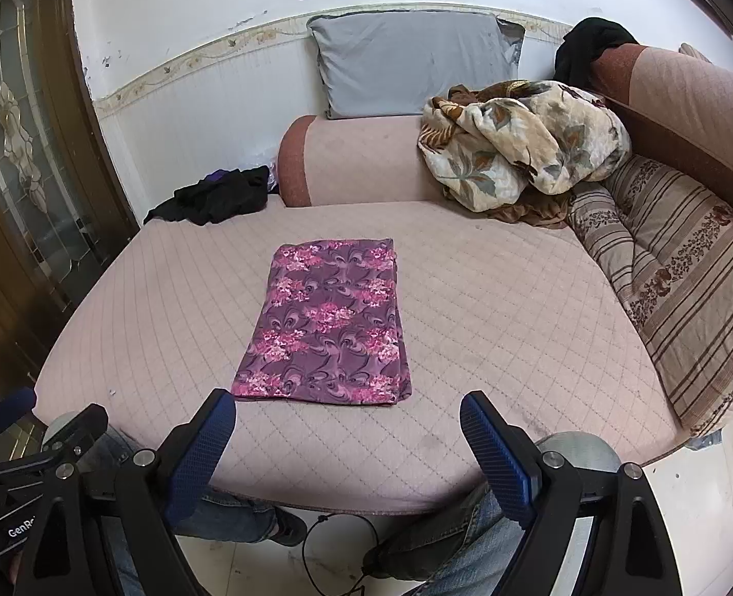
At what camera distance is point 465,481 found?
31.4cm

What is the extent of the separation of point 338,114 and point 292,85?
9.52 inches

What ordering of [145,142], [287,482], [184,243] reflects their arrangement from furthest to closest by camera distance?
[145,142], [184,243], [287,482]

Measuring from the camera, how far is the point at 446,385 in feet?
1.27

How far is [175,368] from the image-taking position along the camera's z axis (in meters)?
0.43

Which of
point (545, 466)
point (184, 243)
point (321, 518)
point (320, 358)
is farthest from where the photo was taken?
point (184, 243)

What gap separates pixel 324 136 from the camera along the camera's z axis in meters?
0.80

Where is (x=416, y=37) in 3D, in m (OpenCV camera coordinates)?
(0.159, -0.748, 0.671)

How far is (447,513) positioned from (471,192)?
628 millimetres

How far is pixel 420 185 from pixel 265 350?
1.977 feet

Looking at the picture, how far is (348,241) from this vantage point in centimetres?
55.3

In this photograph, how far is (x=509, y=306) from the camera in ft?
1.59

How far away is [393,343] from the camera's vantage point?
0.41 m

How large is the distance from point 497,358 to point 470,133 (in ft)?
1.73

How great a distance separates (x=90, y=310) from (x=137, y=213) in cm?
78.0

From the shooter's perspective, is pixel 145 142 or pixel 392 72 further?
pixel 145 142

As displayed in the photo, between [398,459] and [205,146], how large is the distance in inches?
48.79

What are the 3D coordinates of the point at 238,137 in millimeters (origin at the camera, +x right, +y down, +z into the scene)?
(-468, -605, 1000)

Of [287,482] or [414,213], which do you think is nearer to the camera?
[287,482]

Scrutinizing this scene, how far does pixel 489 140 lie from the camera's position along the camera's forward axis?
0.60 meters

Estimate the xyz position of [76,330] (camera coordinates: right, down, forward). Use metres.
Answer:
(-0.707, 0.074, 0.524)

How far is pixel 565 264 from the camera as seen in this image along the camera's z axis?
55.1 cm
